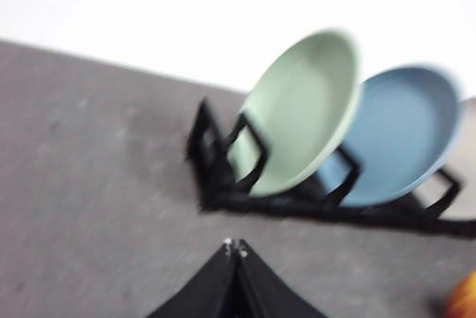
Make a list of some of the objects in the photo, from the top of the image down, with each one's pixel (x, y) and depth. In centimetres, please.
green plate: [303, 106], 49.9 cm
blue plate: [404, 126], 52.8 cm

